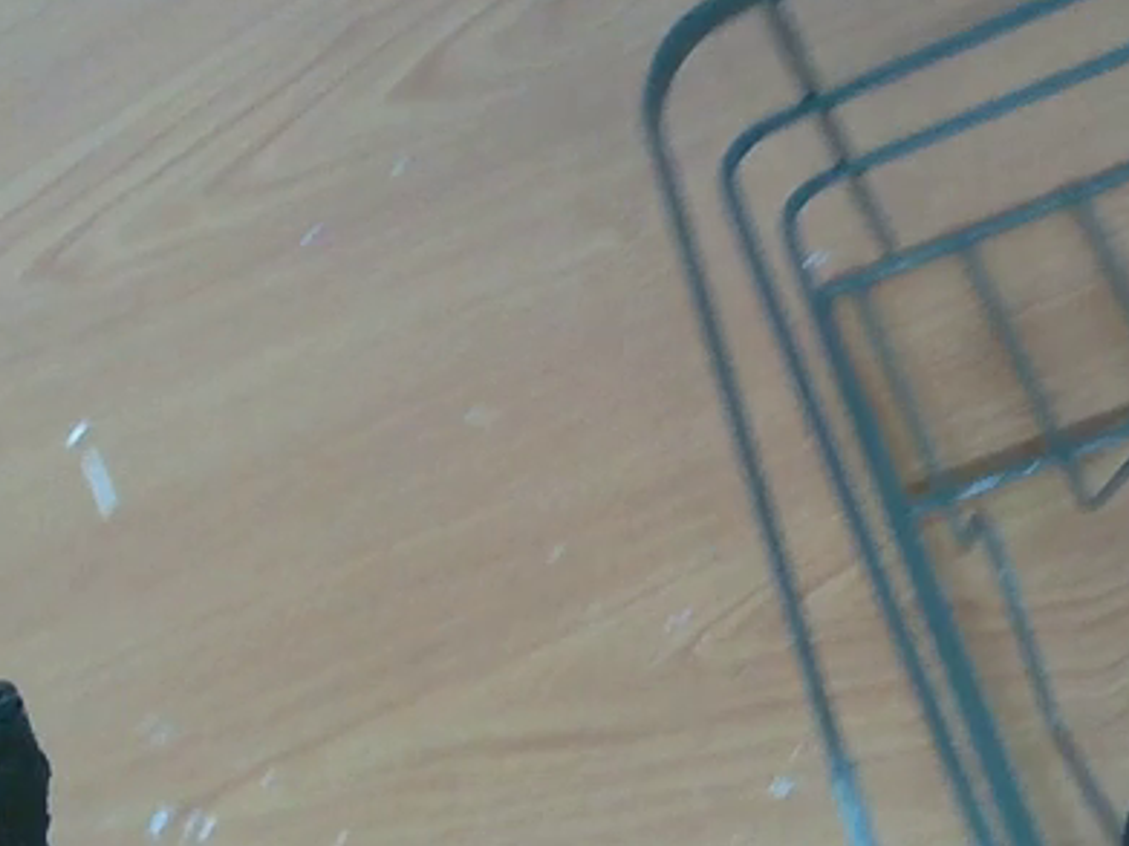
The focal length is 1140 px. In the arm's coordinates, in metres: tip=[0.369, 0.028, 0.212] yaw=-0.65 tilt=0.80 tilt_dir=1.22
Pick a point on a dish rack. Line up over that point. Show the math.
Dish rack: at (1040, 217)
Going straight down, the gripper lands at: (833, 690)
Error right in the picture ≈ 0.060 m
Error up in the picture ≈ 0.119 m
Picture right, in the arm's axes = (cos(yaw), sin(yaw)) = (cos(-0.65), sin(-0.65)) = (0.796, -0.605)
Picture up, in the arm's axes = (-sin(yaw), cos(yaw)) = (0.605, 0.796)
Move = error right · picture right + error up · picture up = 0.060 · (0.796, -0.605) + 0.119 · (0.605, 0.796) = (0.120, 0.058) m
New position = tip + move = (0.369, 0.028) + (0.120, 0.058) = (0.489, 0.086) m
Length of the move = √(0.120² + 0.058²) = 0.133 m
Already lined up (within 0.02 m)? 0.133 ≥ 0.02, so no
